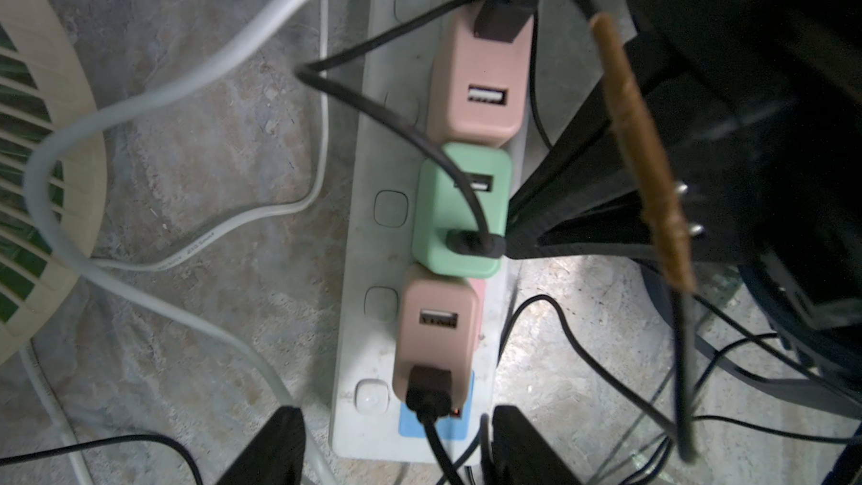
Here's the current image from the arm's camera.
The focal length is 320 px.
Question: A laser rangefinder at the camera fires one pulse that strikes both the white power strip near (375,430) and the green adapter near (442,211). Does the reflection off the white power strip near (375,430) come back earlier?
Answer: No

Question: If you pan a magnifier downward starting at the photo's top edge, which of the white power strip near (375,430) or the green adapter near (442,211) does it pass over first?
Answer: The green adapter

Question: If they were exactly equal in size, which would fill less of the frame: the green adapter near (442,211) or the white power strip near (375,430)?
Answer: The white power strip

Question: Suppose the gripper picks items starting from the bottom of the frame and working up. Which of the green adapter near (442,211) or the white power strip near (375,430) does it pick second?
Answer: The green adapter

